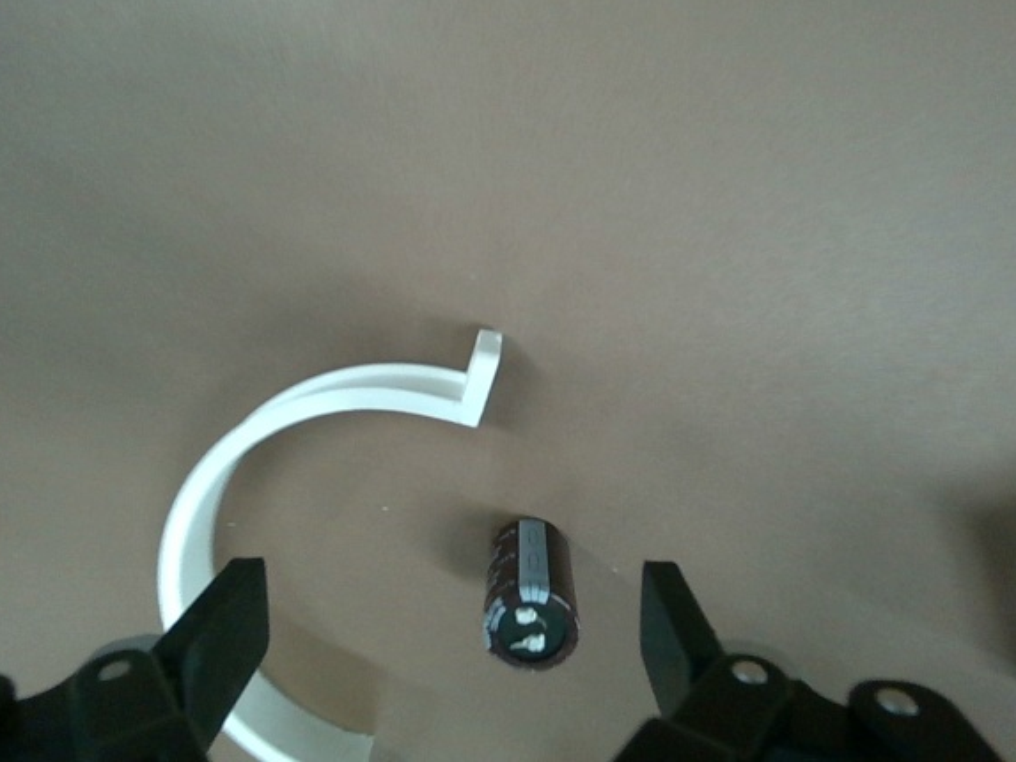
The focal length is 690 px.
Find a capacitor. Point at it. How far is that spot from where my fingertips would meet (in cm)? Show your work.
Where the fingertips would meet: pixel (453, 604), depth ≈ 16.4 cm
Capacitor: pixel (532, 603), depth ≈ 20.0 cm
Forward = object depth - fingertip depth = 20.0 - 16.4 = 3.6 cm
Right of the fingertips ≈ 2.1 cm
Down from the fingertips ≈ 1.3 cm
Distance = sqrt(forward^2 + right^2 + down^2) = sqrt(3.6^2 + 2.1^2 + 1.3^2) = 4.4 cm
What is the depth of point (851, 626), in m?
0.250
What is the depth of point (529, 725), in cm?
26.6
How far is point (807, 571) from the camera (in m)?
0.246
